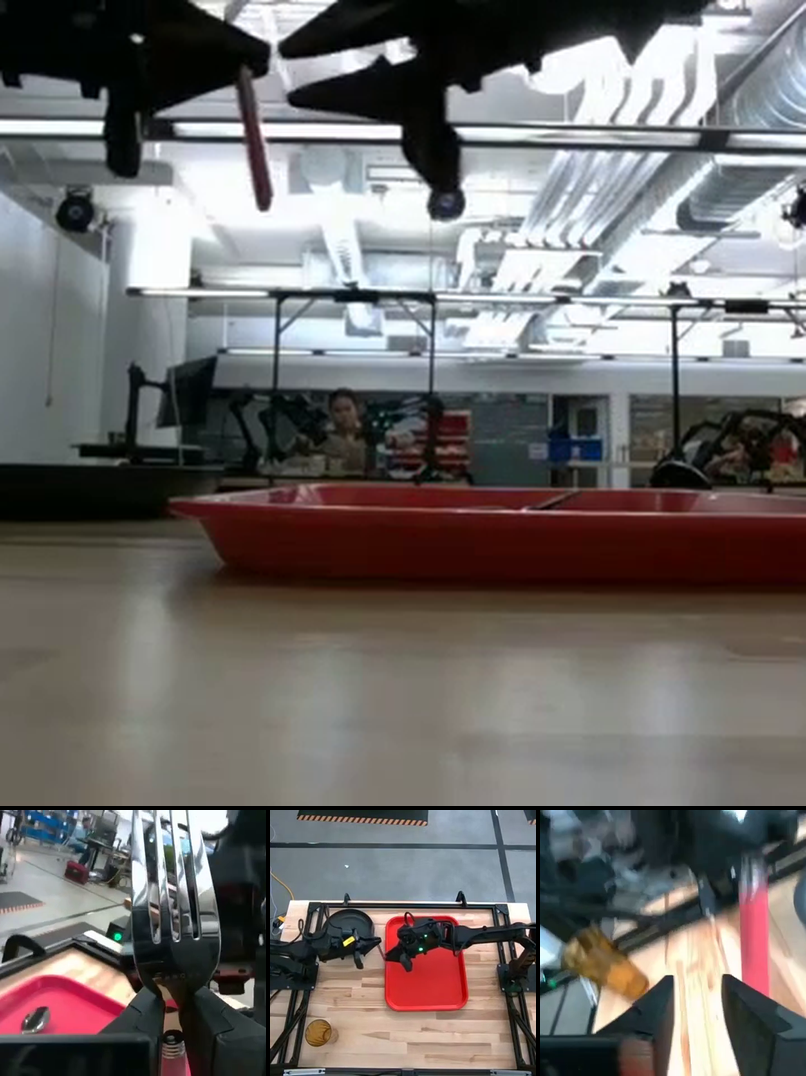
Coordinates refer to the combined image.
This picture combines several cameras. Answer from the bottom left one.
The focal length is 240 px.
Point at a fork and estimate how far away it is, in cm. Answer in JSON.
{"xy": [167, 898], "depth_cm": 8.1}
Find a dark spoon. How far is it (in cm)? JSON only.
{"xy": [34, 1019], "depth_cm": 41.1}
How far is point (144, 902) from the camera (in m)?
0.080
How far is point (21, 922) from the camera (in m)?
2.563
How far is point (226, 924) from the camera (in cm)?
19.4
